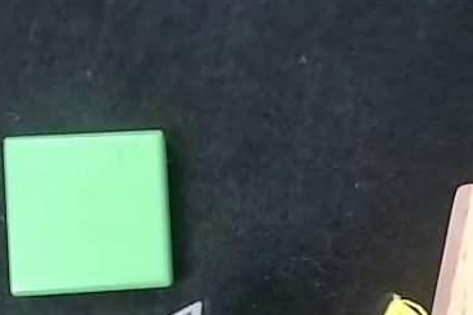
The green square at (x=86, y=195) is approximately 36 mm in width.
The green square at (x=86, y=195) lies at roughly 129 mm from the camera.
